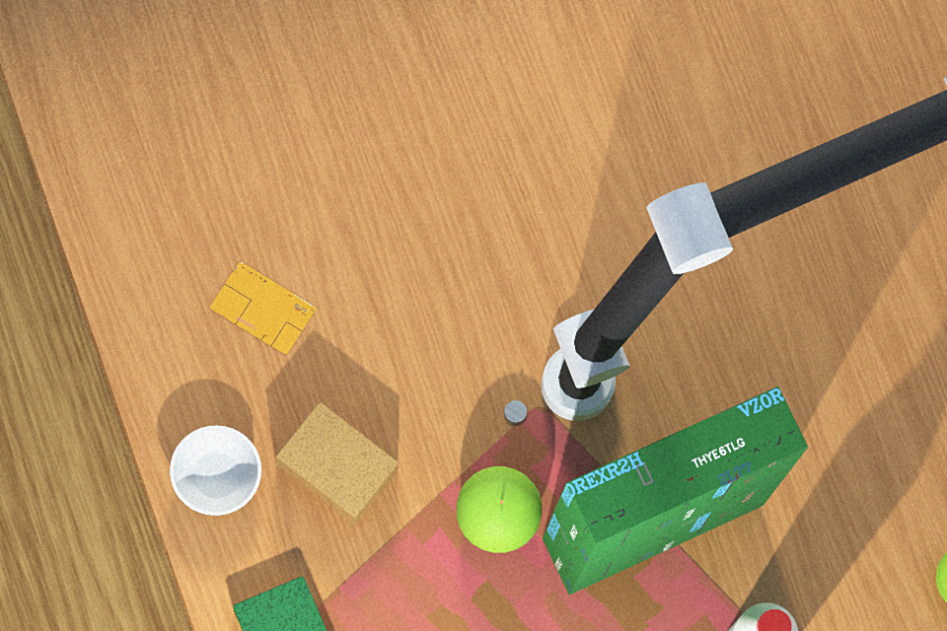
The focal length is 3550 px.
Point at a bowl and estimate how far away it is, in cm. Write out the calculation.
Pixel: (215, 470)
Edge pixels: (183, 502), (247, 438)
Size in the image = √((247 − 183)² + (502 − 438)²) = 91 px
True size ≈ 8.3 cm
Distance from the camera = focal length × true size ÷ size in the image = 3550 × 8.3 ÷ 91 = 323.8 cm
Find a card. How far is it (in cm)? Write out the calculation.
Pixel: (262, 308)
Edge pixels: (224, 284), (301, 331)
Size in the image = √((301 − 224)² + (331 − 284)²) = 90 px
True size ≈ 8.5 cm
Distance from the camera = focal length × true size ÷ size in the image = 3550 × 8.5 ÷ 90 = 335.3 cm
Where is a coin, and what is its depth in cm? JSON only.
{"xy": [515, 411], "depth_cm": 333.8}
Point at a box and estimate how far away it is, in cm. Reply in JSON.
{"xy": [673, 490], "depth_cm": 301.7}
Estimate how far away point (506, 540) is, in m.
3.254
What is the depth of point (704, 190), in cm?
281.3
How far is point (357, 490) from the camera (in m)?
3.272
